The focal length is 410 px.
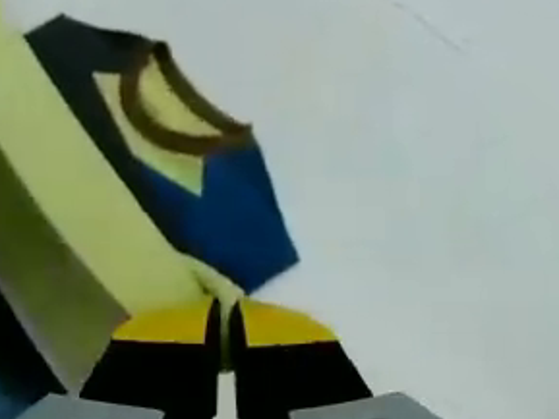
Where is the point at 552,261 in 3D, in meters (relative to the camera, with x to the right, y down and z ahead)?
(0.287, 0.071, 0.364)

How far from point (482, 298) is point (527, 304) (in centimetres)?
5.9

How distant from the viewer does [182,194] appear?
30.4 cm

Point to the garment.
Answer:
(29, 178)

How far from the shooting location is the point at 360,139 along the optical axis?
372mm

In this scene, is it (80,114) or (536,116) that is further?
(536,116)

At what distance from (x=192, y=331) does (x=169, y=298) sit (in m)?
0.030

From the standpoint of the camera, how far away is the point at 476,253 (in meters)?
0.346

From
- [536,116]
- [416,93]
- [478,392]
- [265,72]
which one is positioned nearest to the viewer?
[478,392]

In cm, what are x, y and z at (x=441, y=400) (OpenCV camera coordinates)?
(12.8, 15.4, 27.8)

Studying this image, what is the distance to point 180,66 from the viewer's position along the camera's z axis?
35.9 centimetres

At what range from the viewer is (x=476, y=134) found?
417 mm

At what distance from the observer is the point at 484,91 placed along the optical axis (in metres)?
0.459

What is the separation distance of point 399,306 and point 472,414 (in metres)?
0.119

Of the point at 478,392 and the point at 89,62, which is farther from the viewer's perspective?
the point at 89,62

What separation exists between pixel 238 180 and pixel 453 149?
229 millimetres

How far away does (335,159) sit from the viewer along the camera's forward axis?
1.162 feet

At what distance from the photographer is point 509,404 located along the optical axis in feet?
0.938
